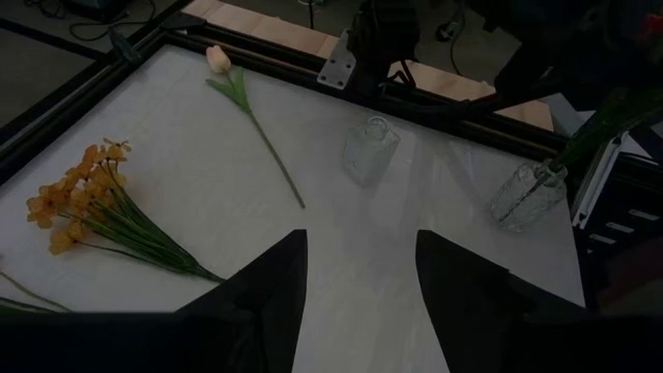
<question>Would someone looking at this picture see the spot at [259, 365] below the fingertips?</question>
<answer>yes</answer>
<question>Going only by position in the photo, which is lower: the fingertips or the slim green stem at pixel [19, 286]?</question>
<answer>the slim green stem at pixel [19, 286]</answer>
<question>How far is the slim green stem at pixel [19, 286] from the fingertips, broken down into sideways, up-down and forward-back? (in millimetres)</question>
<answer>left: 321 millimetres, down: 146 millimetres, forward: 177 millimetres</answer>
